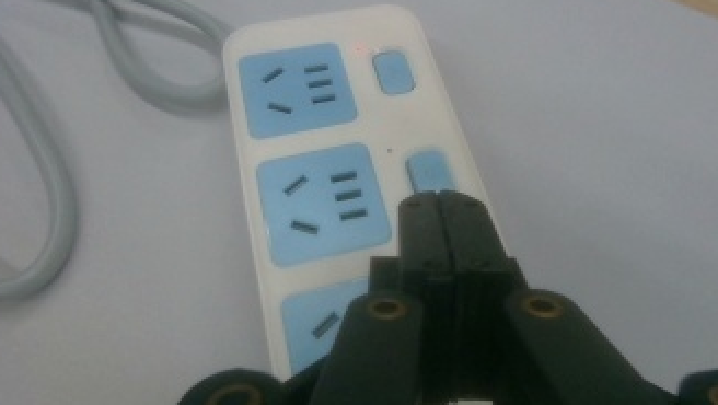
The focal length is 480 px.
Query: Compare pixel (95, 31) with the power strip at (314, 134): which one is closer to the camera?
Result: The power strip at (314, 134) is nearer.
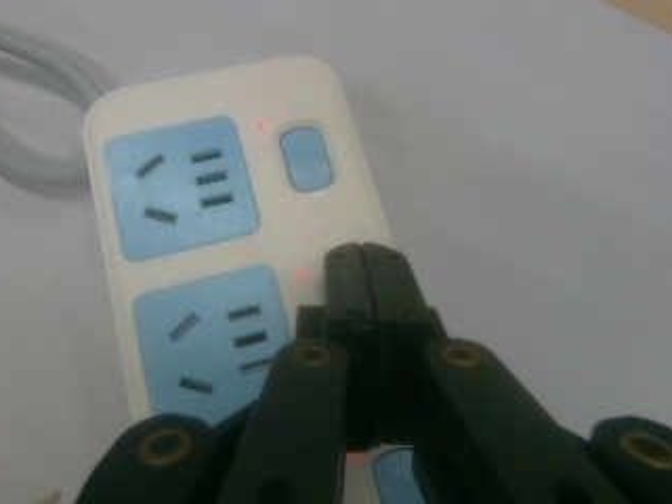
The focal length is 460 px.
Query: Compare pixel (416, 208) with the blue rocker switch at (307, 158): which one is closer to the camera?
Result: The blue rocker switch at (307, 158) is nearer.
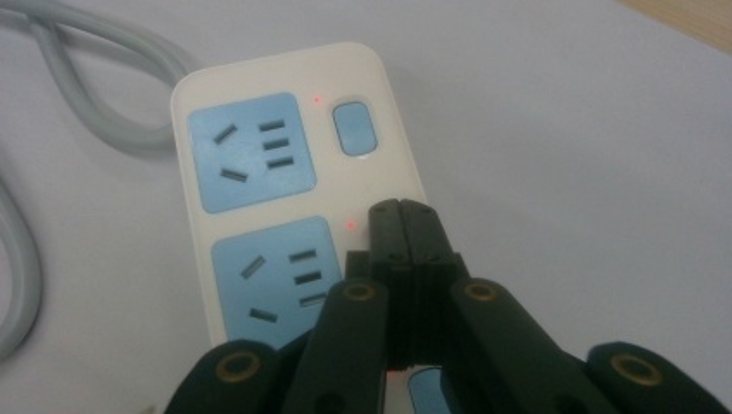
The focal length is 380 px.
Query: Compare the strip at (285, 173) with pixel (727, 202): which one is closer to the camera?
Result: The strip at (285, 173) is nearer.
